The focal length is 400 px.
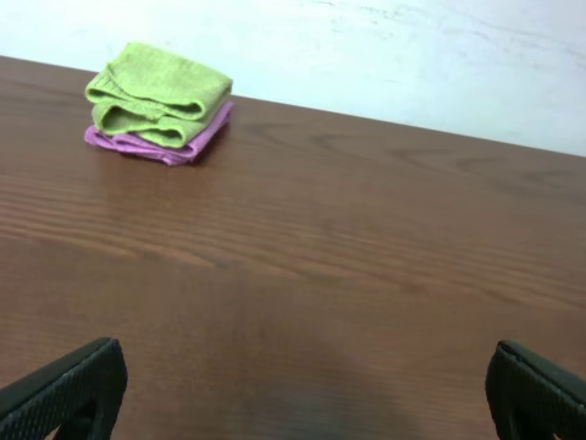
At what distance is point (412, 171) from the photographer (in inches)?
19.84

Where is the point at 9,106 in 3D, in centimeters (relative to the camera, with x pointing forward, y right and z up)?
(46.3, -32.8, 13.1)

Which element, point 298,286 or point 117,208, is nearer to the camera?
point 298,286

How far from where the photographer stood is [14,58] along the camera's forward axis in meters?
0.570

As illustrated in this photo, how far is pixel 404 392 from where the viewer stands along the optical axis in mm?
263

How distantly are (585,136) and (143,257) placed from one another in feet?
2.359

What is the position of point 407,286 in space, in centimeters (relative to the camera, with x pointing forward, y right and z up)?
(34.2, 9.9, -5.8)

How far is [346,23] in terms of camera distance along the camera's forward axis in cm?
55.9

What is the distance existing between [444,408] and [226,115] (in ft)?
1.252

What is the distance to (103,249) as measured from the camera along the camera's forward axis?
12.53 inches

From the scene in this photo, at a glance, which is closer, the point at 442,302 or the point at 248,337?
the point at 248,337

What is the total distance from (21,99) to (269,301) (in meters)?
0.412

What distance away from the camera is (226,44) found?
57.4 centimetres

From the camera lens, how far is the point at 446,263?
1.228 feet

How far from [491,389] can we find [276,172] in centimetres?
37.3

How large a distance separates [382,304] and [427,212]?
159 mm

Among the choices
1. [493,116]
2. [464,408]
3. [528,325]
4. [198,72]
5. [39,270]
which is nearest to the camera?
[464,408]

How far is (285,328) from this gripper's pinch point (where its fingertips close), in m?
0.199

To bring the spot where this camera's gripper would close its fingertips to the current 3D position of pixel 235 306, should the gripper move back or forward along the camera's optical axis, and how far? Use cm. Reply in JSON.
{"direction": "forward", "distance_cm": 20.2}

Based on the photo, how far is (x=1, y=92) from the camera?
487mm

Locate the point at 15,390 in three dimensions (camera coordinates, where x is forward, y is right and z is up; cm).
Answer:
(6.8, -4.7, -2.9)

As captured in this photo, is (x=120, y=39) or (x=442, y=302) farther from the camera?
(x=120, y=39)

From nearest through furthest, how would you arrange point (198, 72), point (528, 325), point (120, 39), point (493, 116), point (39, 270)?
point (39, 270), point (528, 325), point (198, 72), point (120, 39), point (493, 116)

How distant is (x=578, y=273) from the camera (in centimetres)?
39.6

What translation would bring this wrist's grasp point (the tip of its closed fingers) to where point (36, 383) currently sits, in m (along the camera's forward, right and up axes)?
(-0.025, -0.047, 0.005)

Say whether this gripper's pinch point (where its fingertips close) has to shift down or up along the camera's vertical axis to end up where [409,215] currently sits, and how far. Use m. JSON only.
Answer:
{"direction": "up", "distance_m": 0.038}

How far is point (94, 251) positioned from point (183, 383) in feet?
0.451
